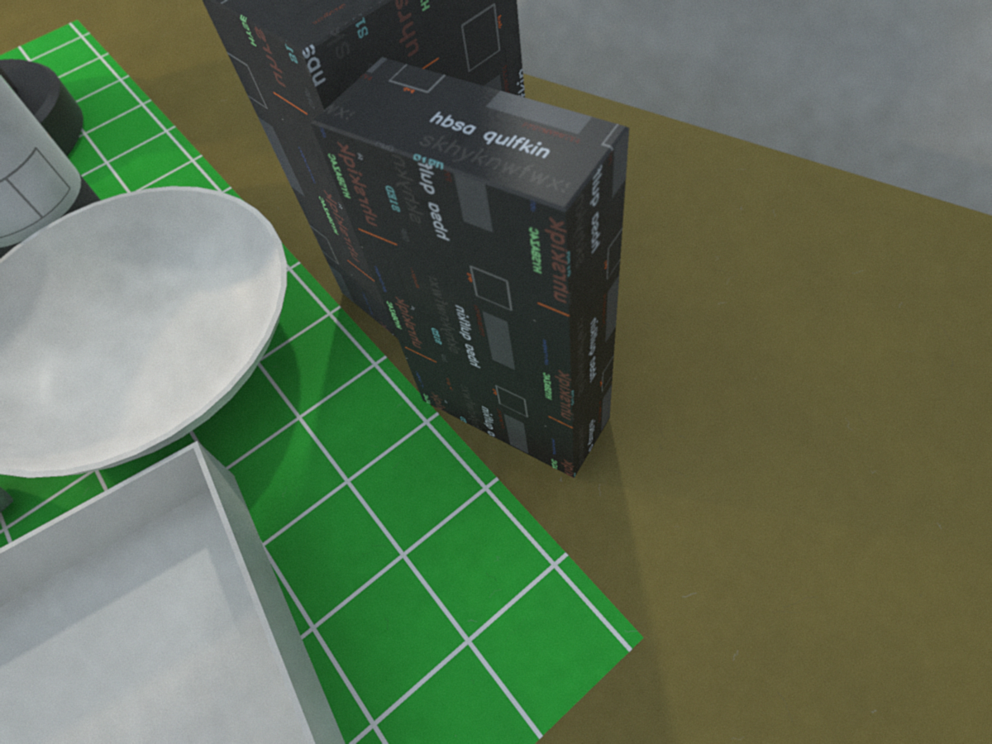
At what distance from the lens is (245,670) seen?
10.73 inches

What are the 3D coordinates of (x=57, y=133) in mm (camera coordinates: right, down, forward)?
(-313, -170, 472)

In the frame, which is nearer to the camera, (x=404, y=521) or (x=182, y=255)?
(x=404, y=521)

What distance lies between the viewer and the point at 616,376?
333mm

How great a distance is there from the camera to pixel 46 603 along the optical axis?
0.977ft

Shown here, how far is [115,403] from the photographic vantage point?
1.160 feet

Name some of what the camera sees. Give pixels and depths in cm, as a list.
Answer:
- box [488, 248]: 19.8 cm

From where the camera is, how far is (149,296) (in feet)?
1.29

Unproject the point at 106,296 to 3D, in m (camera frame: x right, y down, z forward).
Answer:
(-0.230, -0.045, 0.391)

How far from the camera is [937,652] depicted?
0.25 m

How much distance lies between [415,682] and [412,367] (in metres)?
0.13

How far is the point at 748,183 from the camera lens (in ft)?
1.29

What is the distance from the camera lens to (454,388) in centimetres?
30.0

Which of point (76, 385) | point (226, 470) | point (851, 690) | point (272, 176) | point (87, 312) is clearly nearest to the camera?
point (851, 690)

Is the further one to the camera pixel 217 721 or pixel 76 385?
pixel 76 385

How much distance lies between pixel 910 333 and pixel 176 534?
0.37 m

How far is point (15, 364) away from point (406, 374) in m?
0.21

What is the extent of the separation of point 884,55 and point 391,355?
1.317 ft
